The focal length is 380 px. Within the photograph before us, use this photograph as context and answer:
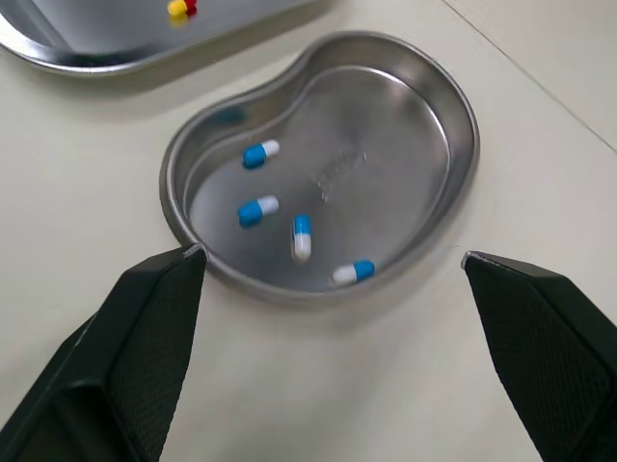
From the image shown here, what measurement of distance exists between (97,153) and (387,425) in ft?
0.57

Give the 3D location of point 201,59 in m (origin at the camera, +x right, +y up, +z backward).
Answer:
(-0.060, 0.099, -0.207)

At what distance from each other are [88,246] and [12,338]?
42 millimetres

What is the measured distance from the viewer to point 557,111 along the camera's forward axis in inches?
10.11

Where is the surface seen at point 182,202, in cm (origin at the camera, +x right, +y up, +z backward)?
(-5.7, 1.5, -16.8)

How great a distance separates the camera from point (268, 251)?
172mm

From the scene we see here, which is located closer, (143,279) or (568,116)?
(143,279)

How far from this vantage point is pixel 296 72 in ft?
0.62

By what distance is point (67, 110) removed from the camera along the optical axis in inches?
7.02

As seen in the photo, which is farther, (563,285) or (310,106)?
(310,106)

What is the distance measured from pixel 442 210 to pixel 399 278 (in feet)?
0.13

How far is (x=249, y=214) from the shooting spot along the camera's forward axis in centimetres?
17.1

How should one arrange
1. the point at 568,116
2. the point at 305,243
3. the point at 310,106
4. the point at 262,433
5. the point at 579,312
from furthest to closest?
the point at 568,116
the point at 310,106
the point at 305,243
the point at 262,433
the point at 579,312

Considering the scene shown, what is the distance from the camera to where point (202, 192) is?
0.18 metres

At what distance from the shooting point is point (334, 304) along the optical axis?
169 millimetres

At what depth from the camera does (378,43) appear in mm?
212

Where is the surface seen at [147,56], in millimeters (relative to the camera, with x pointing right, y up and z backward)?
(-75, 83, -171)

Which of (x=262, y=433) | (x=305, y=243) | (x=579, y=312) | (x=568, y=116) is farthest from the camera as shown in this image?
(x=568, y=116)

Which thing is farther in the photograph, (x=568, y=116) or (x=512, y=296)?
(x=568, y=116)

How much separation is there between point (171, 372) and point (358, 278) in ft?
0.35

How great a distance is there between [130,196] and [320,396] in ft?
0.39

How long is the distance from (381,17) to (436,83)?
0.258ft

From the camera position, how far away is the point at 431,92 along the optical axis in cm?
21.7
